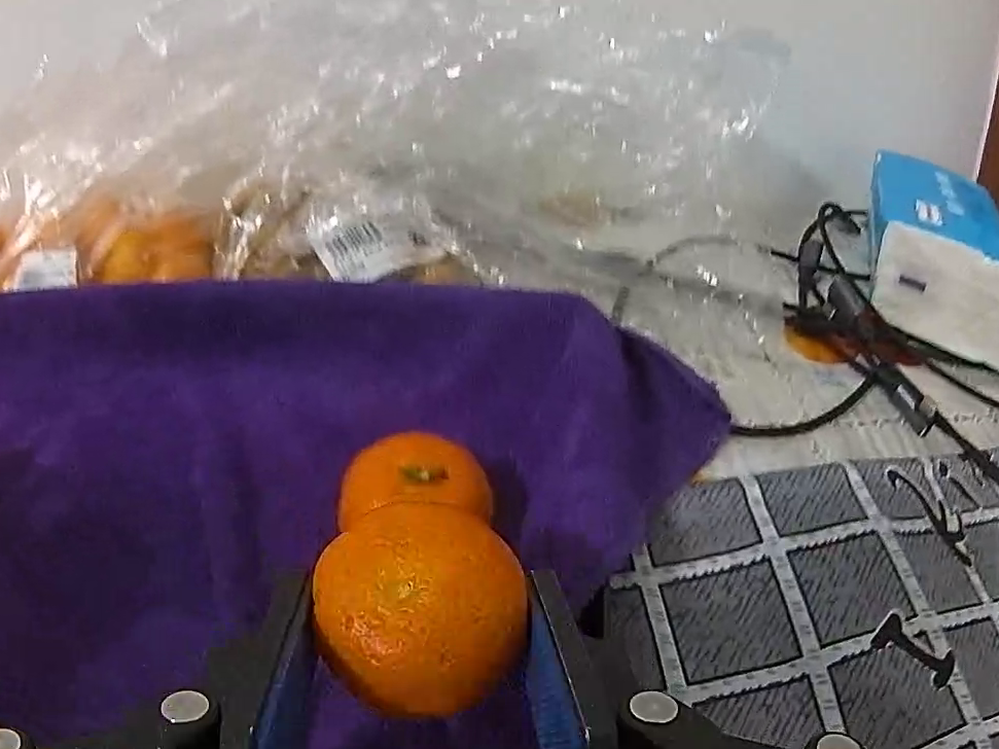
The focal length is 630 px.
Operator: If you covered the half of the photo that does show the part of the purple towel at (169, 442), which half would stay visible, left or right?
Robot: right
Operator: Which side edge, right or left, could the purple towel at (169, 442) reach with the shorter sideways trip?
Robot: left
